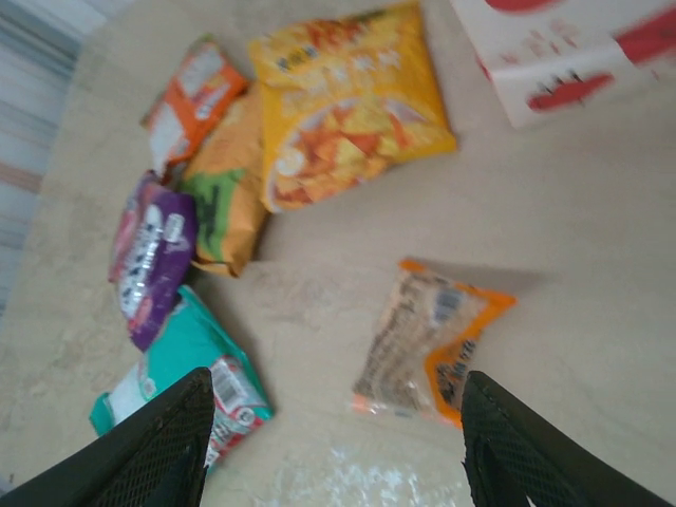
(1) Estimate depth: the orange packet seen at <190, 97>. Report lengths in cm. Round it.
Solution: It's roughly 40 centimeters from the lens.
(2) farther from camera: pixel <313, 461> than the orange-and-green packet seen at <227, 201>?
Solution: nope
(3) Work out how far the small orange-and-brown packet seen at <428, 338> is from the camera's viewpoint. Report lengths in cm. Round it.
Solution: Roughly 22 centimeters.
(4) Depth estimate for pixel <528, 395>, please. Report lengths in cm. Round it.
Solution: The camera is 21 centimeters from pixel <528, 395>.
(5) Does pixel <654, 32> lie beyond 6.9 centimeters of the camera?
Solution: yep
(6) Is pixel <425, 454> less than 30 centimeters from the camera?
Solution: yep
